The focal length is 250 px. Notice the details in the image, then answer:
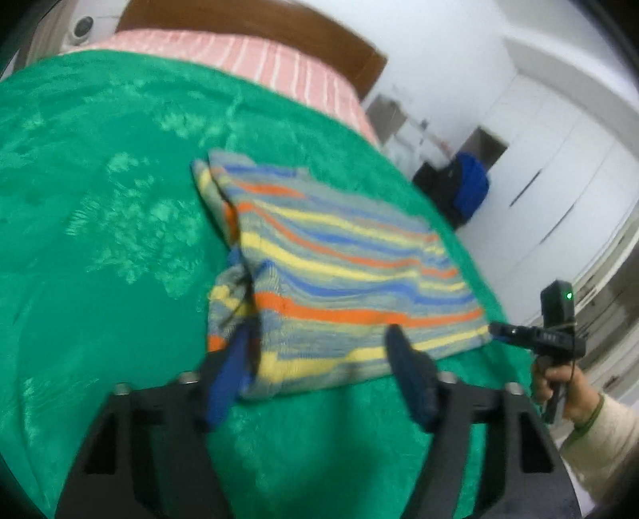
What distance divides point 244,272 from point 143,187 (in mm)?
109

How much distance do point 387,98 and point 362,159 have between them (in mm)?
1580

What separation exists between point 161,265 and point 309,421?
0.391ft

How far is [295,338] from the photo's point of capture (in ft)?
0.416

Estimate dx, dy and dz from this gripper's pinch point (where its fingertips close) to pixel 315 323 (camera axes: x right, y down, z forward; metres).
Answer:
(0.000, -0.001, 0.011)

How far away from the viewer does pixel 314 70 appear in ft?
3.483

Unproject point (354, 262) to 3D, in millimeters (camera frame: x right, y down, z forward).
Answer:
(35, -3, 224)

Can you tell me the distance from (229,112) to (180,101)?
9.0cm

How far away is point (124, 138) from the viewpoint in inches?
6.36

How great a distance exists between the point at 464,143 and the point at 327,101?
1.924m

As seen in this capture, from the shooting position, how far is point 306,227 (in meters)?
0.215

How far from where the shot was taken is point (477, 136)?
1.975m

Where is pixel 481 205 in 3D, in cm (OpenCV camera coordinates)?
(155.0, -56.3, 189.5)

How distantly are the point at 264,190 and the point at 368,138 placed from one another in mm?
1192

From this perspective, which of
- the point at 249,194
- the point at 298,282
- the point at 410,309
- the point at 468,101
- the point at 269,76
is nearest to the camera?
the point at 298,282

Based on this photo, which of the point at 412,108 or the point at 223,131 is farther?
the point at 412,108

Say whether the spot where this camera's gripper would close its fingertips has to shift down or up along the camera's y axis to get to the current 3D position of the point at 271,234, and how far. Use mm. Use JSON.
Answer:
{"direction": "up", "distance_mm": 55}

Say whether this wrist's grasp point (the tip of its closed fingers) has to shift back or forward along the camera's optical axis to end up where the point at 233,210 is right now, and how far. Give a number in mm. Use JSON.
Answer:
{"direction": "forward", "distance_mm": 34}

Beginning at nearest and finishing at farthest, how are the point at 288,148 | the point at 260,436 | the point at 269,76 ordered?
the point at 260,436 < the point at 288,148 < the point at 269,76

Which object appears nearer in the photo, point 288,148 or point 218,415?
point 218,415

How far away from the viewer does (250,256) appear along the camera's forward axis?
0.140 metres

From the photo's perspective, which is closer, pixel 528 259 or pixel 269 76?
pixel 269 76

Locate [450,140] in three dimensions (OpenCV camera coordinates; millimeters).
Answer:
(1395, -1305, 2064)

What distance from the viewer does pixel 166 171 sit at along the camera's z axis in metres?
0.171

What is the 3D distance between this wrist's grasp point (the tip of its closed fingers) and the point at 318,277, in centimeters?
5.4

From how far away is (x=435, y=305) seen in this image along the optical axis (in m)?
0.268

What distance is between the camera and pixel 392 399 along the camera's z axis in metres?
0.150
